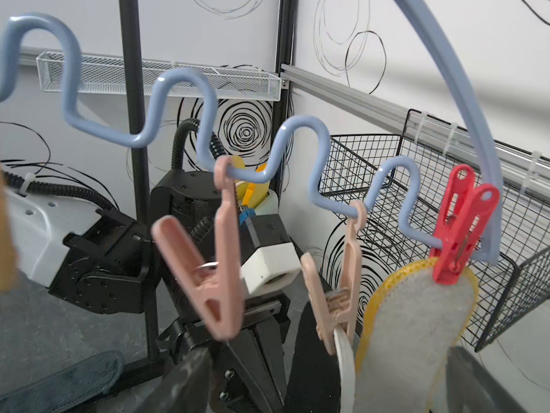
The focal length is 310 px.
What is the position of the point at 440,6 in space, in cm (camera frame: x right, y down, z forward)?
(23.9, -26.9, 39.6)

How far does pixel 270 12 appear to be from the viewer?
0.76 m

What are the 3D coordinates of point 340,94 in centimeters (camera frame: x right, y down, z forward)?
(13.2, -20.7, 59.2)

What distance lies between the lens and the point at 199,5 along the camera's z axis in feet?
2.32

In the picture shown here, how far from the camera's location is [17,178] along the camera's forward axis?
1.050 ft

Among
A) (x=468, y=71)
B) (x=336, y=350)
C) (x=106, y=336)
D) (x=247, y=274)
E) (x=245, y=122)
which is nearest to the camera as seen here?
(x=336, y=350)

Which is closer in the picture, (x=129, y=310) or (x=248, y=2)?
(x=129, y=310)

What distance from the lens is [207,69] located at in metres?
0.75

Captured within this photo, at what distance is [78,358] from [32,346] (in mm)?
79

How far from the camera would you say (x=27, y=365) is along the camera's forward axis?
559 mm

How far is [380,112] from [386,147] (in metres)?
0.06

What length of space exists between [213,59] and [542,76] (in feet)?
2.22

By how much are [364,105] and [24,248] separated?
47.6 centimetres

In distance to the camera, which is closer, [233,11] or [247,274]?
[247,274]

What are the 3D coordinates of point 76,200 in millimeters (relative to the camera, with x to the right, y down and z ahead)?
(-183, -7, 335)

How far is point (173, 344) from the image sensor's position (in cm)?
25.0

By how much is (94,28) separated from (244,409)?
711mm

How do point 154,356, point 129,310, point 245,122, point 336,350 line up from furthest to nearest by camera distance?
point 245,122, point 154,356, point 129,310, point 336,350

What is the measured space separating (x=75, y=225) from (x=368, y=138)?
18.29 inches

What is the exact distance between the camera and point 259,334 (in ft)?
0.84

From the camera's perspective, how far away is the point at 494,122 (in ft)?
1.16

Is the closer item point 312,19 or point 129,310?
point 129,310

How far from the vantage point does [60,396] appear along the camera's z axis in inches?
18.88
